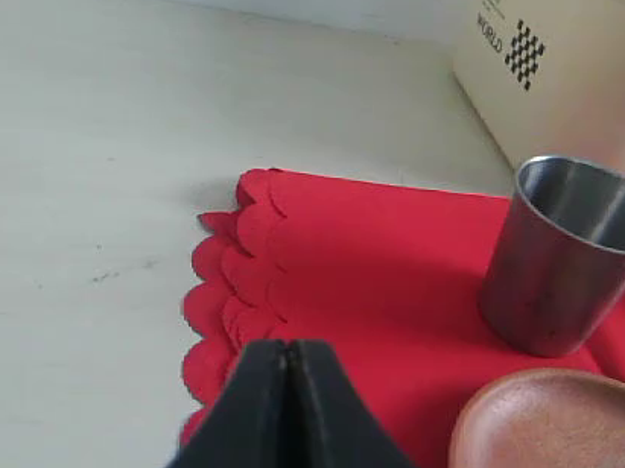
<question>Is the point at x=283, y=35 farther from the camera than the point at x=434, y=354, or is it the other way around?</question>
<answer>the point at x=283, y=35</answer>
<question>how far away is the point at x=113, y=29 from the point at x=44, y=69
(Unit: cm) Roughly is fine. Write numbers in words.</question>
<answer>eight centimetres</answer>
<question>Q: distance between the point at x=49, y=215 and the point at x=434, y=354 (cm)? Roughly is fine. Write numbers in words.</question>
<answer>twenty centimetres</answer>
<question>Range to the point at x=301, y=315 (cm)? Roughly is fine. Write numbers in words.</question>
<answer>thirty-six centimetres</answer>
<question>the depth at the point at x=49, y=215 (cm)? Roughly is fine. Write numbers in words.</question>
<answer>thirty-eight centimetres</answer>
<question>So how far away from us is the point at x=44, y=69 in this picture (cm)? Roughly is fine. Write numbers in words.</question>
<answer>forty-nine centimetres</answer>
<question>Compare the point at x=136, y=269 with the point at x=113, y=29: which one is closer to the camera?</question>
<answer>the point at x=136, y=269</answer>
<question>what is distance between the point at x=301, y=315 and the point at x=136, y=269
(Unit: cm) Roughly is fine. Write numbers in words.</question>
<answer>eight centimetres</answer>
